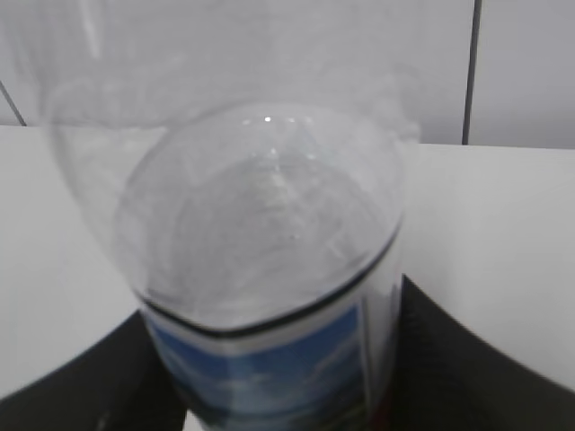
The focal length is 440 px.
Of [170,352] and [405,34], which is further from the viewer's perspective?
[405,34]

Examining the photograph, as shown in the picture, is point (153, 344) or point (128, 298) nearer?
point (153, 344)

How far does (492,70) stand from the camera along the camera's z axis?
10.65 inches

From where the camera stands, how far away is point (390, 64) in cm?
28.6

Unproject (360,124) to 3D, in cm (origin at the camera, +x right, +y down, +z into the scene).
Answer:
(5.2, -5.4, 32.0)

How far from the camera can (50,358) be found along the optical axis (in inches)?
8.92

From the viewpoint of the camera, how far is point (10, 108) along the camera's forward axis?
1.421 feet

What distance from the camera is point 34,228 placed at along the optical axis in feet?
1.04

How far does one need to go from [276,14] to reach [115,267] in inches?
7.51

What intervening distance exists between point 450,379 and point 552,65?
25.5 cm

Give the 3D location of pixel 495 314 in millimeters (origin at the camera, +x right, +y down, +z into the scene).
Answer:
(93, 52, 200)

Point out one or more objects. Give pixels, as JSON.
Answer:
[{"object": "bottle", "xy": [269, 242]}]

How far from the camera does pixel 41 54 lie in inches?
14.85

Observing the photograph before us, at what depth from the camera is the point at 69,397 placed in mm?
64

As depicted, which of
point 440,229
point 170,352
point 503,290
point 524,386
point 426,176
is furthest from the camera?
point 426,176

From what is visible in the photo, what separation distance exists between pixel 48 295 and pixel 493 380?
0.859 feet

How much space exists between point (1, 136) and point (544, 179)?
0.48m

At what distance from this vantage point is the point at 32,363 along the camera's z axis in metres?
0.23
